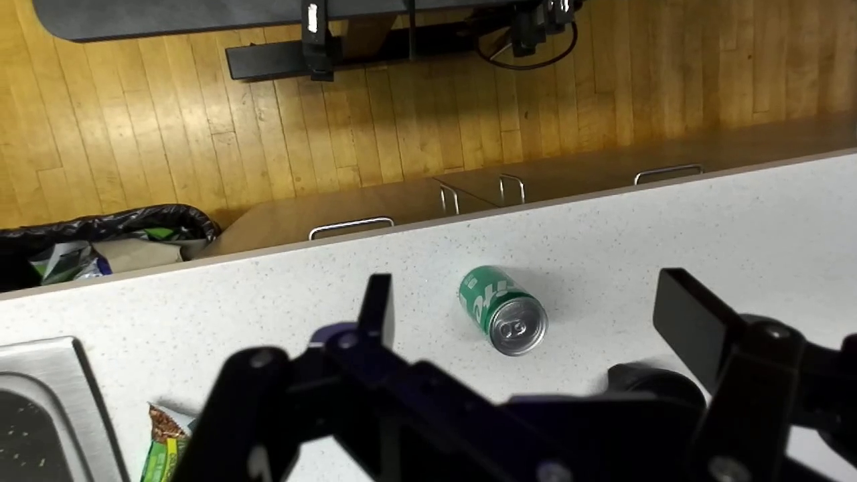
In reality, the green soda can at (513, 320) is five centimetres wide.
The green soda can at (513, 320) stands eleven centimetres high.
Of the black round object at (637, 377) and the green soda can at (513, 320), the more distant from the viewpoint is the black round object.
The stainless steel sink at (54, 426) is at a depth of forty-seven centimetres.
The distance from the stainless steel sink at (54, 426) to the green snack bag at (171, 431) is eleven centimetres.
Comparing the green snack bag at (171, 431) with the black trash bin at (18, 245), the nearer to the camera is the green snack bag.
